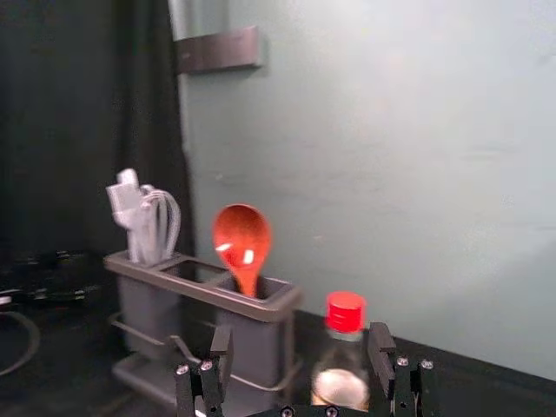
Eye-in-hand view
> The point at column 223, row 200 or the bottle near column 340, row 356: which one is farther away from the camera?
the point at column 223, row 200
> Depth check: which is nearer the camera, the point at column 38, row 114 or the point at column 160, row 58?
the point at column 38, row 114
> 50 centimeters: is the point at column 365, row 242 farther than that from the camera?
yep
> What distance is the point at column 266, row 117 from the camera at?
90.0 centimeters
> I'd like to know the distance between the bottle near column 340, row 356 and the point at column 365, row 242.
57.0 centimeters
